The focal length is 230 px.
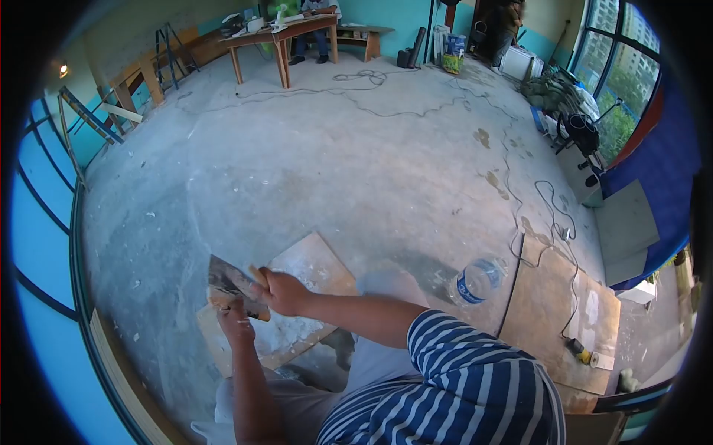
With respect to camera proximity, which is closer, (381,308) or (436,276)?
(381,308)

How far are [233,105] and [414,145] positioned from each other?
68.22 inches

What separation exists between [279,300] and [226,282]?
0.497ft

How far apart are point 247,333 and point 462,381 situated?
1.250 feet

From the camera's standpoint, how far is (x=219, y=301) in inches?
14.86

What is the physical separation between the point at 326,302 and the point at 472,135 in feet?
5.361

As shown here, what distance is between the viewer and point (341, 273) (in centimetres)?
95.5

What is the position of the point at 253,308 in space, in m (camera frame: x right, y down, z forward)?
(-0.256, 0.201, 0.472)

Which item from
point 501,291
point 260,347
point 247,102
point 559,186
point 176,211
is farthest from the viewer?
point 247,102

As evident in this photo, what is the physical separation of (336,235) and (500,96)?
7.940ft

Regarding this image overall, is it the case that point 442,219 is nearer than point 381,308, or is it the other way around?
point 381,308

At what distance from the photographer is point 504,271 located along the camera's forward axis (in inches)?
23.59

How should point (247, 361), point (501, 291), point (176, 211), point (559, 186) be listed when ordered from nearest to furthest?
1. point (247, 361)
2. point (501, 291)
3. point (176, 211)
4. point (559, 186)

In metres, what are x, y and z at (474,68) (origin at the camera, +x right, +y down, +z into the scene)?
(1.598, -2.213, 2.369)

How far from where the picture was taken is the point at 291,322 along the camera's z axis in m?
0.837

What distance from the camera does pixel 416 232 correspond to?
107.0 cm

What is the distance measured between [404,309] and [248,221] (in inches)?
37.95

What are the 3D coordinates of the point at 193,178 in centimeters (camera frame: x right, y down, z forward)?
(-113.7, -31.3, 120.8)

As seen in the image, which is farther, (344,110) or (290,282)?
(344,110)

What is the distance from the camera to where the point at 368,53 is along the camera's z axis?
215.3 cm

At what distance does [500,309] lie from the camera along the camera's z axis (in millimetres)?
860

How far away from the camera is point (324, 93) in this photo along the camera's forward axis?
1.734 meters

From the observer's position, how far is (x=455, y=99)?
1.751 m
